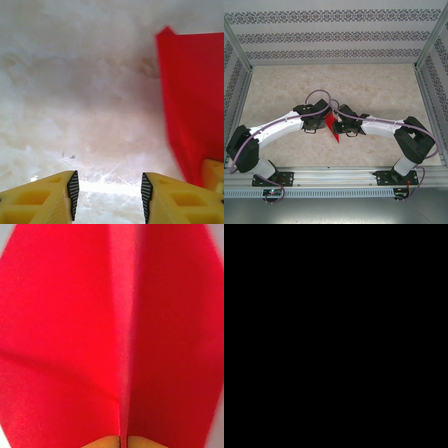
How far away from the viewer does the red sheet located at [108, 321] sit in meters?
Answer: 0.129 metres
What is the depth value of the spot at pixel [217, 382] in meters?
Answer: 0.113 metres
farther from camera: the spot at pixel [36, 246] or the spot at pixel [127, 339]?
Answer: the spot at pixel [36, 246]
